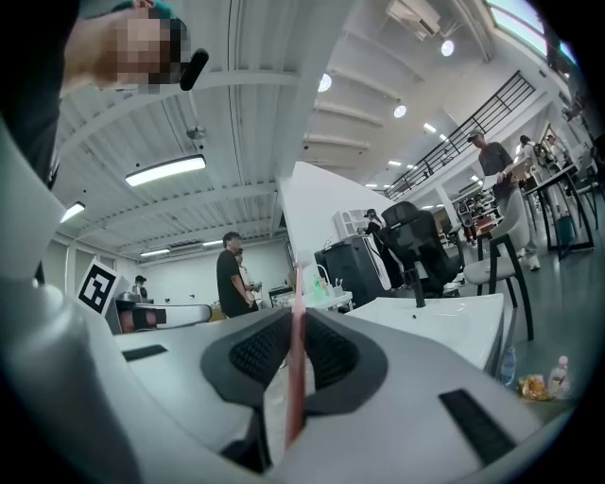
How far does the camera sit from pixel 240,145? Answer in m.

1.681 metres

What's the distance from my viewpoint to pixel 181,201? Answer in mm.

2213 millimetres

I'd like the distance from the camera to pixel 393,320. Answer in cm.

51.2 centimetres

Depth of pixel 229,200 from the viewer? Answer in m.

2.885 metres

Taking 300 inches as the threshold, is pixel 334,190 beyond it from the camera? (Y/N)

N

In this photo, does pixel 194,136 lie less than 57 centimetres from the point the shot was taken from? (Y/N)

N

